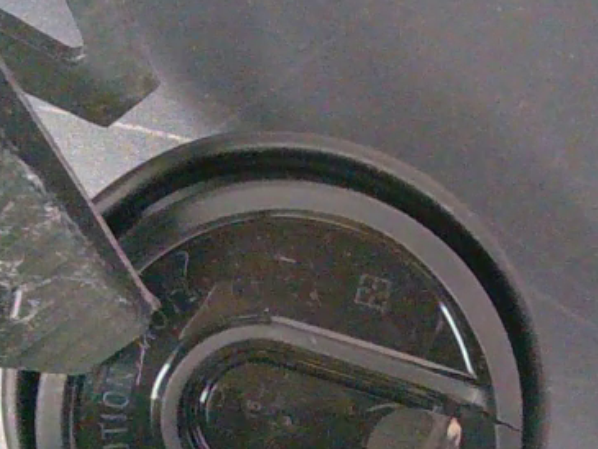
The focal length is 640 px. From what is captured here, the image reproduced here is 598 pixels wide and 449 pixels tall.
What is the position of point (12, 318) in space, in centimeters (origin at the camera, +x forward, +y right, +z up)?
(7.8, -3.5, -1.2)

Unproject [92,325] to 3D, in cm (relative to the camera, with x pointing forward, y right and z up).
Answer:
(8.3, -2.7, -1.3)

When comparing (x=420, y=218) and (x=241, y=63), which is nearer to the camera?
(x=420, y=218)

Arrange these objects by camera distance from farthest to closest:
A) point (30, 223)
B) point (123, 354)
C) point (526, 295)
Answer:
point (526, 295), point (123, 354), point (30, 223)

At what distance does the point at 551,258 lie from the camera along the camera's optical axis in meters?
0.200

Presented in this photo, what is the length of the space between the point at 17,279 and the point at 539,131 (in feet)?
0.562

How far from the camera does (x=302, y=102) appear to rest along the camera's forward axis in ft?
0.664

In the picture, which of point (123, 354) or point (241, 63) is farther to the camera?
point (241, 63)

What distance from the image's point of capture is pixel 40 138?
0.068 metres

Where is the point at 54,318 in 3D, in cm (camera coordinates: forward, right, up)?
(8.0, -3.0, -1.2)

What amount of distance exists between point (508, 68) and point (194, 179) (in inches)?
5.38

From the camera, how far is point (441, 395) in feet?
0.322

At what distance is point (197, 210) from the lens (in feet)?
0.330

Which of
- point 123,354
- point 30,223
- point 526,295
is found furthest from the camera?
point 526,295

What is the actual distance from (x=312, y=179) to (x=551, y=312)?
12.8 cm

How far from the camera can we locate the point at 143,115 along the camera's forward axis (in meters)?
0.202

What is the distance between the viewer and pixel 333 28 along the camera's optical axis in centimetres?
20.4

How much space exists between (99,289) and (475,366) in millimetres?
58

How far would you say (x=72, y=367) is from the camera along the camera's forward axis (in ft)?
0.289

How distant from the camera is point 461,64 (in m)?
0.203

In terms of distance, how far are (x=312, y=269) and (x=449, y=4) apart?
0.449 ft

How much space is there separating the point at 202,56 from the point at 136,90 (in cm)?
6.9

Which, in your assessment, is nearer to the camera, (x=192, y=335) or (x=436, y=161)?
(x=192, y=335)
